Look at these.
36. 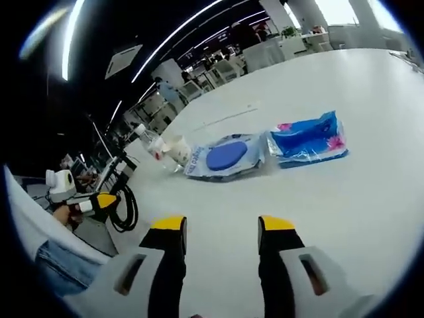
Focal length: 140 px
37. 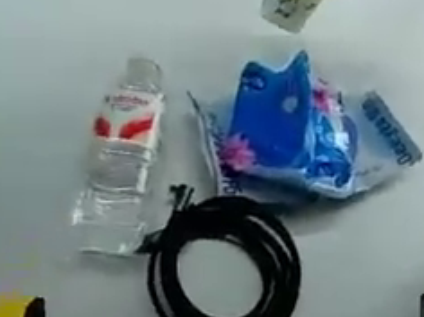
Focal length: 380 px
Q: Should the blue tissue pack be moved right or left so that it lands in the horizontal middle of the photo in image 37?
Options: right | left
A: left
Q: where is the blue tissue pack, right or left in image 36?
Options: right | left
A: right
